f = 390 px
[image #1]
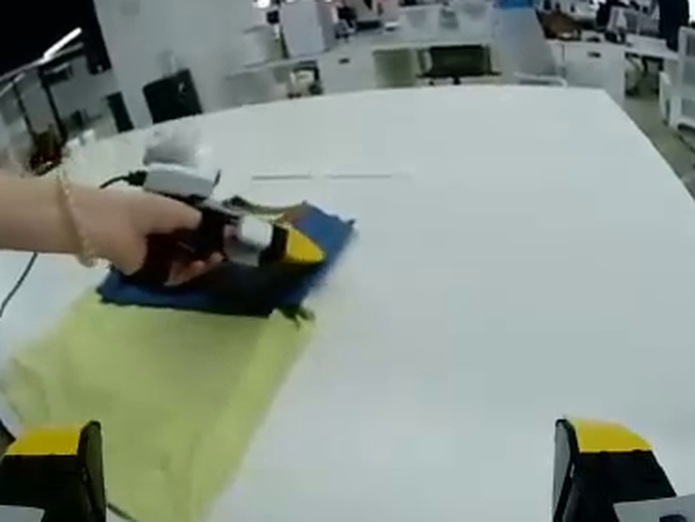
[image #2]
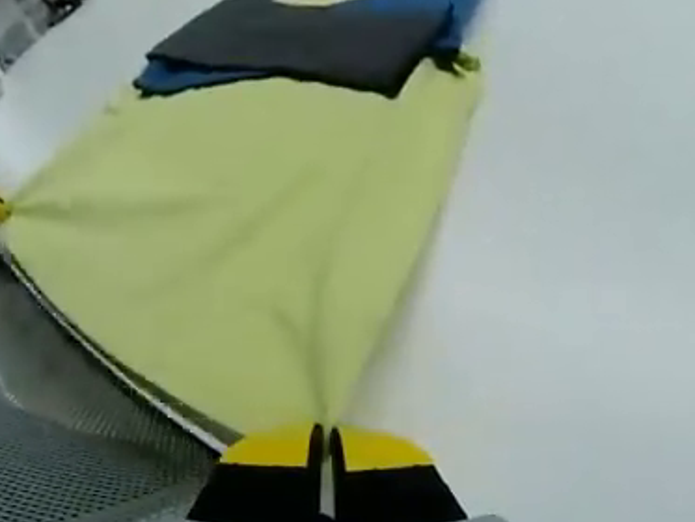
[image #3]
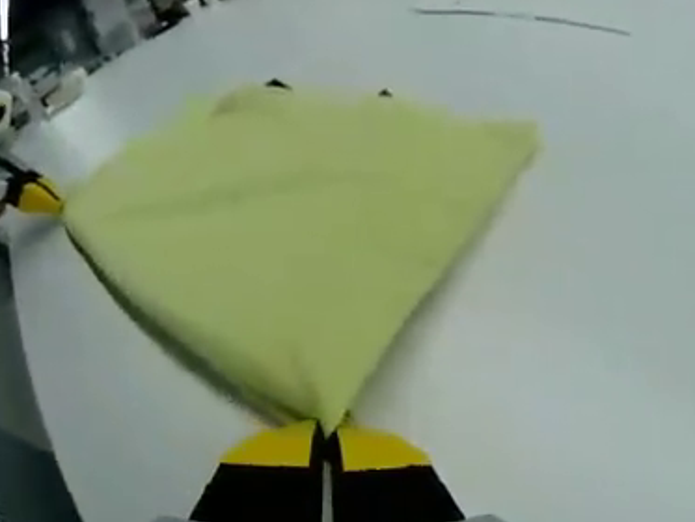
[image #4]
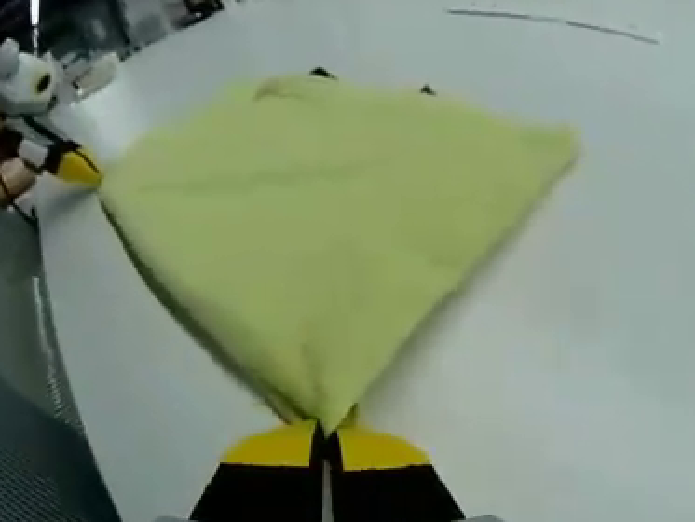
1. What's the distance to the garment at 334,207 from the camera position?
It's about 19.7 cm away.
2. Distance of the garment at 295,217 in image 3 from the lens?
Depth: 20.2 cm.
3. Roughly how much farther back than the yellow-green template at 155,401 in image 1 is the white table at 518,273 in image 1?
Estimated 5.7 cm.
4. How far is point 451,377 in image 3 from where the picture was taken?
It's roughly 13.2 cm from the lens.
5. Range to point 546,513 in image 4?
8.8 cm.
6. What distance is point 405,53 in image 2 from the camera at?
Estimated at 23.7 cm.
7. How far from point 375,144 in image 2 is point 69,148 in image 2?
Roughly 31.9 cm in a straight line.
